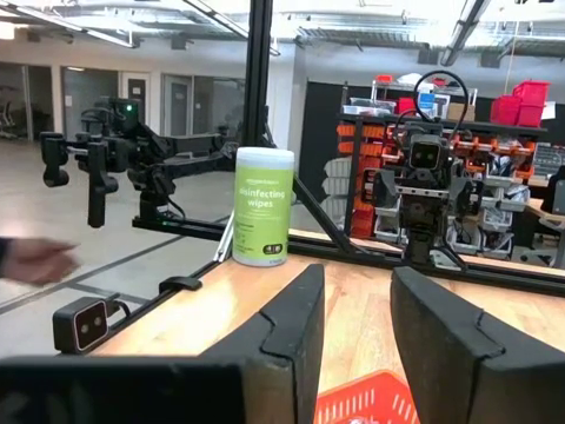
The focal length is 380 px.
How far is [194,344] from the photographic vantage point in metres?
0.463

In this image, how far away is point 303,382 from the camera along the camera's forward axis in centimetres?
6.6

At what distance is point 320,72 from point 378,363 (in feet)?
16.958

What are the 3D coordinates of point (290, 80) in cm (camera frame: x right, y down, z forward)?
(11.2, -175.3, 512.0)

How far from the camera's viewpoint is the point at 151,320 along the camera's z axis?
1.671 ft

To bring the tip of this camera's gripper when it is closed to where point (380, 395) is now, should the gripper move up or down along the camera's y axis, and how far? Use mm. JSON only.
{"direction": "down", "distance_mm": 138}

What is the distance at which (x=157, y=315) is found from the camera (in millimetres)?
527

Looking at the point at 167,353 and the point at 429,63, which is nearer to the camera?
the point at 167,353

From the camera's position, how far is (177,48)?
543.5 centimetres

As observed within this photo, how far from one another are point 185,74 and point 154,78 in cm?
44.1

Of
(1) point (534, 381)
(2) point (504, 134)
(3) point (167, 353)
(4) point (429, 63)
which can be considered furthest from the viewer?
(4) point (429, 63)

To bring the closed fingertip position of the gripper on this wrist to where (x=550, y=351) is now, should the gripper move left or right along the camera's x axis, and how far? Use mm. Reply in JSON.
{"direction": "right", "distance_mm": 22}

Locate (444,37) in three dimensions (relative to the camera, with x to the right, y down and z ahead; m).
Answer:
(1.939, -2.095, 4.398)

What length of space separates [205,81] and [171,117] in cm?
70.6

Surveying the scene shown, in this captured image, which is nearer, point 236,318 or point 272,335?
point 272,335

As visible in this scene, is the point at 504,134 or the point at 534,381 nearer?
the point at 534,381

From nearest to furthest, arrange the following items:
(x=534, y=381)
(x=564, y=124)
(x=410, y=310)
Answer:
(x=534, y=381) < (x=410, y=310) < (x=564, y=124)

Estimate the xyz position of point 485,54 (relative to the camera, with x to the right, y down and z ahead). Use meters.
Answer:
(2.473, -1.917, 4.423)

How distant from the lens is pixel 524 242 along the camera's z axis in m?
2.741

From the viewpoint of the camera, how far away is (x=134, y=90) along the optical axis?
5589mm

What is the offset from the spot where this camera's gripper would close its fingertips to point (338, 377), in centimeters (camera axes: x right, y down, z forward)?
(4.1, 16.2, 30.5)

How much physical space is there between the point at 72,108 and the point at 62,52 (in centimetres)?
77.3

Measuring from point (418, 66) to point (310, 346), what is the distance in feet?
18.119

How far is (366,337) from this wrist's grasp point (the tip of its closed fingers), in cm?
42.8

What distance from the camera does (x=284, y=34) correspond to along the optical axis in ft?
16.702

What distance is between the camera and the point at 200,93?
5474 millimetres

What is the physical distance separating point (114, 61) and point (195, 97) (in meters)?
1.240
